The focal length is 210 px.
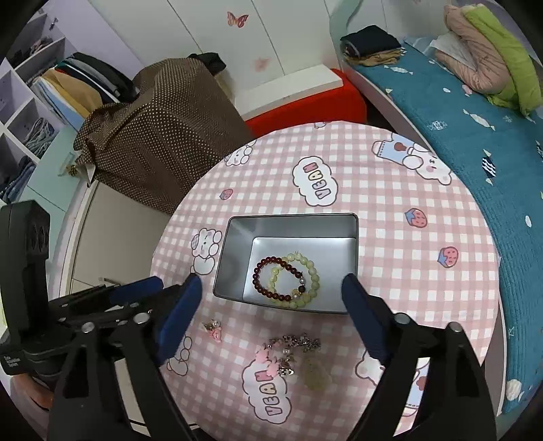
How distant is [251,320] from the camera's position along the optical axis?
246mm

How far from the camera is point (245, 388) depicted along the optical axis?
0.20 m

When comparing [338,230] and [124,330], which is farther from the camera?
[338,230]

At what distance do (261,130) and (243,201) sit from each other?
878 millimetres

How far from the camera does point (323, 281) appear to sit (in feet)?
0.77

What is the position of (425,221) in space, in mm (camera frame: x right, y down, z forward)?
(195, 1, 212)

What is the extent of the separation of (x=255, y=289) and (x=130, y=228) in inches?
31.55

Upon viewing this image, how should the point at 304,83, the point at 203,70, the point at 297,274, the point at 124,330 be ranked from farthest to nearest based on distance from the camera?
the point at 304,83 > the point at 203,70 > the point at 297,274 > the point at 124,330

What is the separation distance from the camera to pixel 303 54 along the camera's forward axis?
0.99 meters

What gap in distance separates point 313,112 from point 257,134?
1.102 feet

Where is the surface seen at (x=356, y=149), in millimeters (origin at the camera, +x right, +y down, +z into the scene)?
(134, -111, 296)

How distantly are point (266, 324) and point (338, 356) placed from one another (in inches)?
3.79

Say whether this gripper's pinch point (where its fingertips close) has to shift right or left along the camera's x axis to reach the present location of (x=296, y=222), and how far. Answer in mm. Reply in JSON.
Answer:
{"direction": "right", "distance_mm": 26}

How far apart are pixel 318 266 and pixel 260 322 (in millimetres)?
101

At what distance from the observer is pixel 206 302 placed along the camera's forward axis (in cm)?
28.1

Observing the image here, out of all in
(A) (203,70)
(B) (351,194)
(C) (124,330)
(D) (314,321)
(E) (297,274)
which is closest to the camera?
(C) (124,330)

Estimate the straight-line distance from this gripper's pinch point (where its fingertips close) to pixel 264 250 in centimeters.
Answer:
15.3

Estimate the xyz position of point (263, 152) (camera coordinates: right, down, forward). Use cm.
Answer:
(-1.4, -12.3, 36.9)

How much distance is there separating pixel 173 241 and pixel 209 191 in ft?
0.38

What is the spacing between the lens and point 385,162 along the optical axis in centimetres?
26.8

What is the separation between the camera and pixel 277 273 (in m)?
0.26

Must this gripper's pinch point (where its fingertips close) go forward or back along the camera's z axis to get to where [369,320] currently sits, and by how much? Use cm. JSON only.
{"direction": "back", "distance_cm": 5.4}

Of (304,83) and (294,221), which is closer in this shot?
(294,221)

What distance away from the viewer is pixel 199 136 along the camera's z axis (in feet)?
2.07

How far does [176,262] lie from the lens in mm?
337

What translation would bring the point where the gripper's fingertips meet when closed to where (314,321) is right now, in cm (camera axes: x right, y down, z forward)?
(4.9, 8.0, 8.9)

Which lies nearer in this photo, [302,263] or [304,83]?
[302,263]
